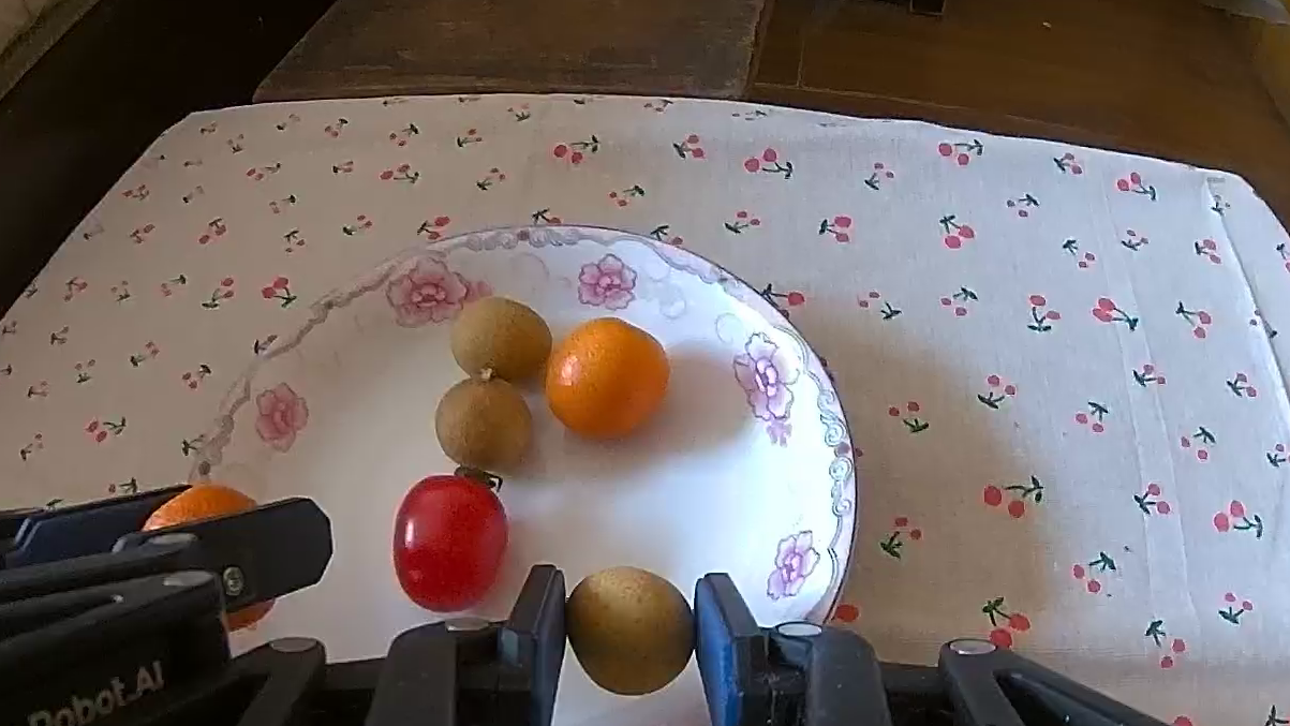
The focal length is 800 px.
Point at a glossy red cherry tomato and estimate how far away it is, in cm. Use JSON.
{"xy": [448, 542], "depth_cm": 19.6}
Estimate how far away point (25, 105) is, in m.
0.327
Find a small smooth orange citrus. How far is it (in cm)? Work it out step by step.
Pixel: (607, 375)
Edge pixels: (561, 424), (650, 335)
Span in the image = sqrt((650 - 561)^2 + (424 - 335)^2) = 126 px
Physical span: about 3.5 cm
Depth = focal length * physical span / span in the image = 800 * 3.5 / 126 = 22.2 cm
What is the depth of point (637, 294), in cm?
25.0
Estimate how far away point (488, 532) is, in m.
0.200
